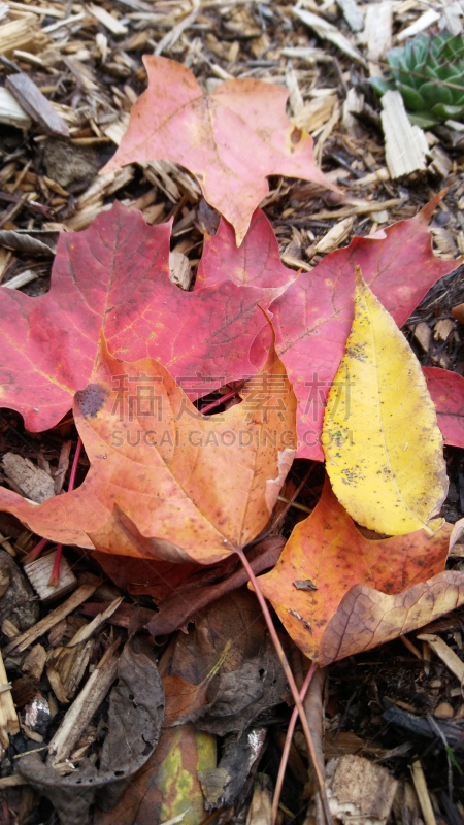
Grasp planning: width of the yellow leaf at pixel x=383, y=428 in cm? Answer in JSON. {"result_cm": 3.1}
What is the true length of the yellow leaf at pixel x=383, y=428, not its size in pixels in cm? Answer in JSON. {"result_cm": 7.4}
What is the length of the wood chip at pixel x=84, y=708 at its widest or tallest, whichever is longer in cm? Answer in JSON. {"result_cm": 3.8}
